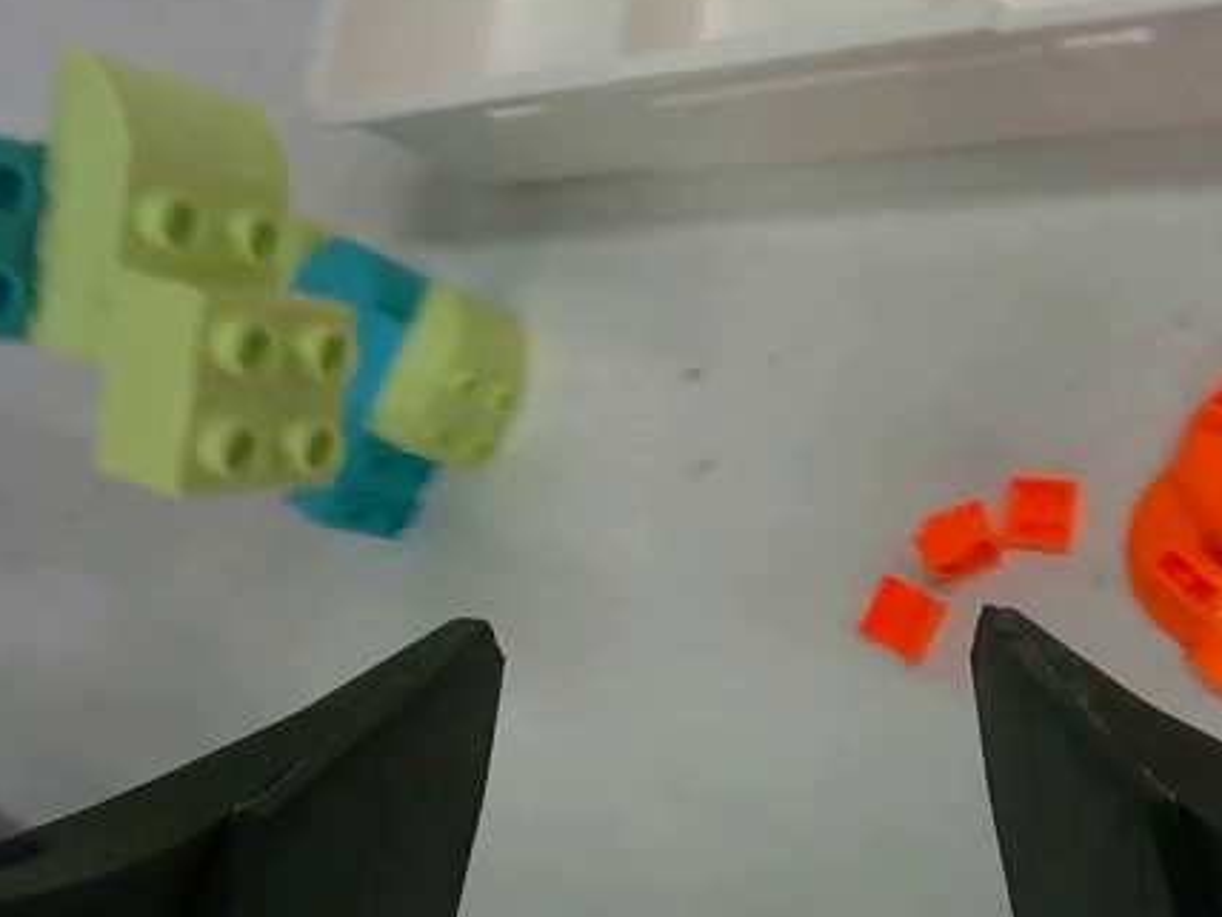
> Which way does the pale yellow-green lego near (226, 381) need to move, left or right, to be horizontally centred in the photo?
Right.
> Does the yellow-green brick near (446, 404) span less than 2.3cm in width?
No.
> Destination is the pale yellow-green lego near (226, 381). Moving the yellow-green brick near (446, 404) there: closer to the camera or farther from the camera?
Closer.
